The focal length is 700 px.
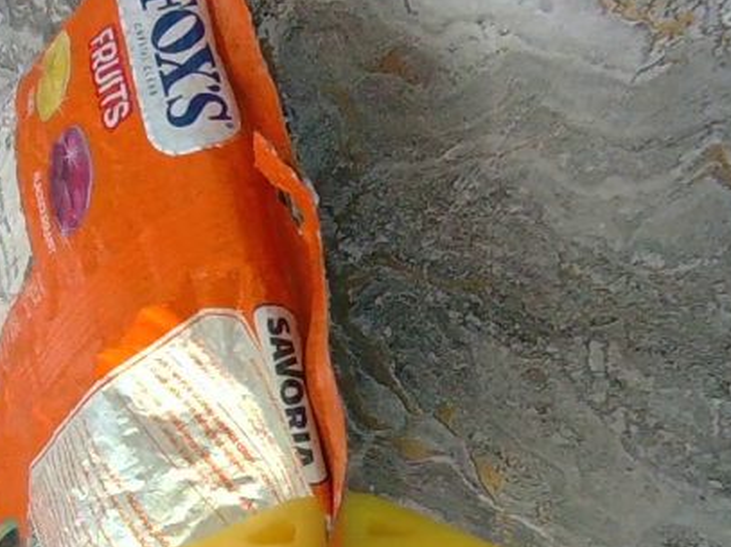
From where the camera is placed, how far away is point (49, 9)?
15.1cm

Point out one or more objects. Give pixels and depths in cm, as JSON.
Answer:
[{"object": "orange packet", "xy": [140, 302], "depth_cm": 10.1}]

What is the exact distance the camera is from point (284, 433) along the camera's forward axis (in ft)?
0.294

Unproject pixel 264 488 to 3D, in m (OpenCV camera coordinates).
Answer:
(-0.013, 0.028, 0.091)

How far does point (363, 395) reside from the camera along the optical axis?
13.4 centimetres

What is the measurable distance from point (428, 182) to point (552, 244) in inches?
0.91

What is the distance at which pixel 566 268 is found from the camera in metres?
0.113

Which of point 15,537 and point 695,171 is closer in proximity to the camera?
point 695,171

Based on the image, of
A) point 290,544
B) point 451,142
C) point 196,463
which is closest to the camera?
point 290,544

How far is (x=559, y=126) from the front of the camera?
0.109 meters

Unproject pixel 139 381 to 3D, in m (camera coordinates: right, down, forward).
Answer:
(-0.033, 0.016, 0.101)

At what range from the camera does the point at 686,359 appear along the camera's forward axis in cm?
10.8

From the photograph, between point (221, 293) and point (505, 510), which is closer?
point (221, 293)

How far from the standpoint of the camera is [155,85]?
0.100 m

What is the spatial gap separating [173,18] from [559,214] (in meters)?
0.066

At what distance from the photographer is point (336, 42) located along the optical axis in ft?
0.403

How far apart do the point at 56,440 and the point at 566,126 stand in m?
0.098

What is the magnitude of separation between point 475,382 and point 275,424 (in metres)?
0.045
